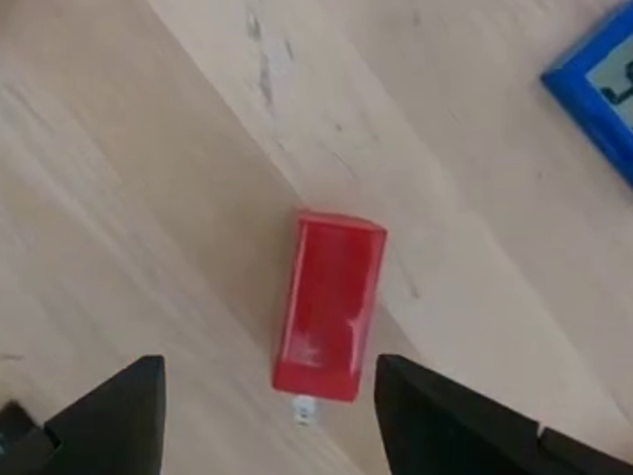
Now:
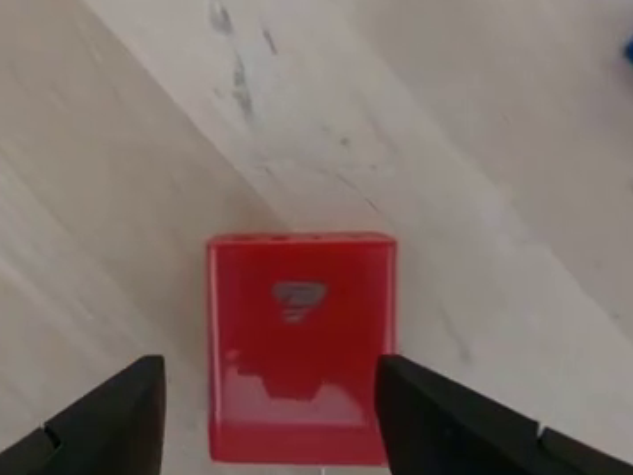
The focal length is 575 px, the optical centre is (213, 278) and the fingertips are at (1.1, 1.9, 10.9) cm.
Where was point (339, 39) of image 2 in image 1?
[340, 51]
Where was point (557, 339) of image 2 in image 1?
[481, 286]
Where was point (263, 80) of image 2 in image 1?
[282, 77]
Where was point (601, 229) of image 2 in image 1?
[515, 206]
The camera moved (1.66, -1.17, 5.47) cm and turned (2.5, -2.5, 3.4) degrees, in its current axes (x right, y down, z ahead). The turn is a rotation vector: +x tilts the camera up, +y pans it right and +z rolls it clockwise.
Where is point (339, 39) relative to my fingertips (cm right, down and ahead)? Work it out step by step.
Same point in image 1: (340, 51)
Lens distortion: small
Corrected for the turn = (340, 51) rotated by (-2.5, 2.5, -3.4) degrees = (351, 70)
Shift in y = 70 - 39 = 31 px
Pixels from centre = 70 - 278 = -208 px
Depth = (focal length * move down - pixels from centre * move ahead) / shift = (575 * (-1.17) - (-208) * 5.47) / 31 = (-672.75 - (-1137.76)) / 31 = 465.01 / 31 = 15.0 cm
Right of the camera = (x - centre x) * depth / focal length = (339 - 213) * 15.0 / 575 = 3.3 cm
Down from the camera = (y - centre y) * depth / focal length = (39 - 278) * 15.0 / 575 = -6.2 cm
From the fingertips = (right, down, depth) - fingertips = (3.3, -6.2, 15.0) - (1.1, 1.9, 10.9) = (2.2, -8.1, 4.1) cm
Is that point where the fingertips would close? no
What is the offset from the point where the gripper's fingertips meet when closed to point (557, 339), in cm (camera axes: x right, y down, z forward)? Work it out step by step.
Same point in image 1: (481, 286)
Lens distortion: small
Corrected for the turn = (481, 286) rotated by (-2.5, 2.5, -3.4) degrees = (513, 295)
Shift in x = 513 - 557 = -44 px
Pixels from centre = 513 - 213 = 300 px
Depth = (focal length * move right - pixels from centre * move ahead) / shift = (575 * 1.66 - 300 * 5.47) / (-44) = (954.5 - 1641) / (-44) = -686.5 / (-44) = 15.6 cm
Right of the camera = (x - centre x) * depth / focal length = (557 - 213) * 15.6 / 575 = 9.3 cm
Down from the camera = (y - centre y) * depth / focal length = (339 - 278) * 15.6 / 575 = 1.7 cm
From the fingertips = (right, down, depth) - fingertips = (9.3, 1.7, 15.6) - (1.1, 1.9, 10.9) = (8.2, -0.2, 4.7) cm
Is that point where the fingertips would close? no
